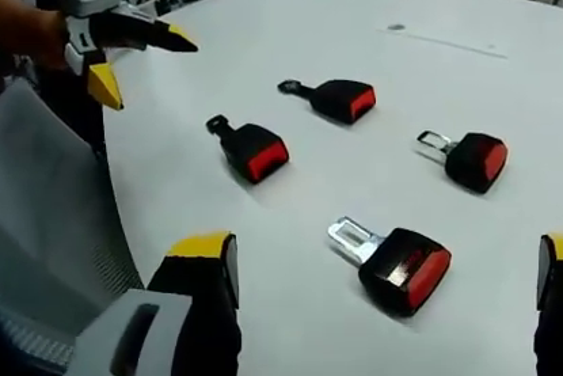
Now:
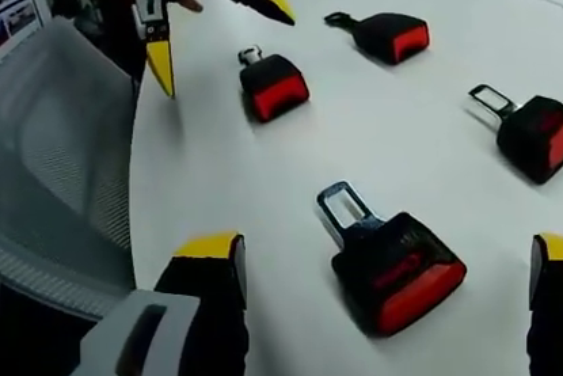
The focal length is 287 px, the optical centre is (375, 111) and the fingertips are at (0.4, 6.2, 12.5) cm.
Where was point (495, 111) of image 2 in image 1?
[440, 150]
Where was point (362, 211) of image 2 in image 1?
[367, 233]
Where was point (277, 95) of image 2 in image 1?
[264, 159]
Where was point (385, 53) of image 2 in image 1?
[343, 115]
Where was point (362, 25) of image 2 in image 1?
[317, 91]
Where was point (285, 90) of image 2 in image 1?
[270, 154]
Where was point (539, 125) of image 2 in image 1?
[474, 153]
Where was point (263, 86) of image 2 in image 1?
[252, 152]
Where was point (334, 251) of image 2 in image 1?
[355, 268]
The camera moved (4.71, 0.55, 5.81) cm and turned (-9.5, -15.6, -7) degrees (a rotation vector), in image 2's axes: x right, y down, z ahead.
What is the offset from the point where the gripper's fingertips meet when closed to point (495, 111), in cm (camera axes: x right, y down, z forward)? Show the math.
In image 1: (440, 150)
Lens distortion: too large to triangulate
Estimated depth ≈ 20.5 cm
Right of the camera ≈ 9.2 cm
Down from the camera ≈ 0.0 cm
From the fingertips = (right, down, depth) − fingertips = (9.2, 0.0, 20.5) − (0.4, 6.2, 12.5) = (8.8, -6.2, 8.0) cm
Between the fingers? no
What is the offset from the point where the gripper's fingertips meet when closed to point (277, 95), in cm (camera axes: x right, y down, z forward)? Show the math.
In image 1: (264, 159)
Lens distortion: small
Corrected for the turn = (264, 159) rotated by (9.5, 15.6, 7) degrees = (346, 101)
Shift in x = 346 − 277 = 69 px
Pixels from centre = 346 − 375 = -29 px
Depth = (focal length × move right − pixels from centre × move ahead) ÷ shift = (287 × 4.71 − (-29) × 5.81) ÷ 69 = (1351.77 − (-168.49)) ÷ 69 = 1520.26 ÷ 69 = 22.0 cm
Right of the camera ≈ -7.8 cm
Down from the camera ≈ -1.3 cm
From the fingertips = (right, down, depth) − fingertips = (-7.8, -1.3, 22.0) − (0.4, 6.2, 12.5) = (-8.2, -7.5, 9.5) cm
Between the fingers? no
